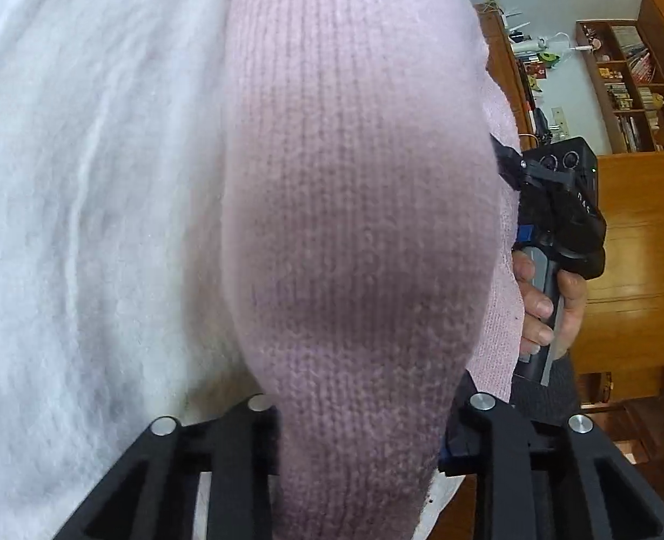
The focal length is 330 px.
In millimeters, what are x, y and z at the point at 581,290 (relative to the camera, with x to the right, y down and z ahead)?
(223, 21, 237)

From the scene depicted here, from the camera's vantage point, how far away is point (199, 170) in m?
0.082

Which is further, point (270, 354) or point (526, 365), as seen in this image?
point (526, 365)

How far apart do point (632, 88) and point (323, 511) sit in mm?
2623

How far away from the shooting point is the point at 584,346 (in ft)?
4.220

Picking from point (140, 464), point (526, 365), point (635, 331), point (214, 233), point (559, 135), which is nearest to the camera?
point (140, 464)

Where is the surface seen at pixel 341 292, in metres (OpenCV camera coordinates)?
(0.002, 0.005, 0.066)

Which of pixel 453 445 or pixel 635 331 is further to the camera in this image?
pixel 635 331

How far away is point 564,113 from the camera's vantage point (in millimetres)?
1722

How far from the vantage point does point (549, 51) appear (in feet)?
5.409

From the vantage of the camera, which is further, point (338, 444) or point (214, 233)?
point (214, 233)

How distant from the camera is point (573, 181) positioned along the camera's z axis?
0.601 feet

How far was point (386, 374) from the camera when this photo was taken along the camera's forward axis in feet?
0.223

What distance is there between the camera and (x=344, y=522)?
0.067m

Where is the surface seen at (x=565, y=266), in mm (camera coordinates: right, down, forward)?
(204, -1, 240)

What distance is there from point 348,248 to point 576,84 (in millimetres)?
2685

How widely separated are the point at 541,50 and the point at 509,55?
47.7 cm

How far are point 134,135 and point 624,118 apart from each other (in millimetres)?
2470

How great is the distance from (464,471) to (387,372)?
35 millimetres

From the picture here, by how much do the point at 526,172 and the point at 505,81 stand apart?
1.836 metres

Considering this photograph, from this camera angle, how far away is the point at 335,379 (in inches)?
2.71

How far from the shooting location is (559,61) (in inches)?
65.83

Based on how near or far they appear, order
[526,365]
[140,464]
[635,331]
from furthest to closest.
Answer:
1. [635,331]
2. [526,365]
3. [140,464]
